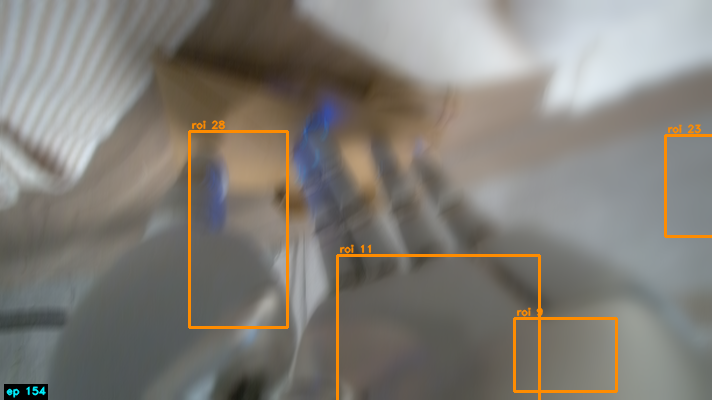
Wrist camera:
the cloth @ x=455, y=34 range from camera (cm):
9.4
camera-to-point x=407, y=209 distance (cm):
11.4
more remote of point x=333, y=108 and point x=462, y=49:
point x=333, y=108
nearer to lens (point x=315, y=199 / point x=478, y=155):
point x=315, y=199
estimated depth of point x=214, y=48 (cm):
9.2
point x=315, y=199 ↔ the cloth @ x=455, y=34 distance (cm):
8.1
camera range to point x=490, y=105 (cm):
18.9
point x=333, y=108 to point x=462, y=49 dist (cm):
5.7
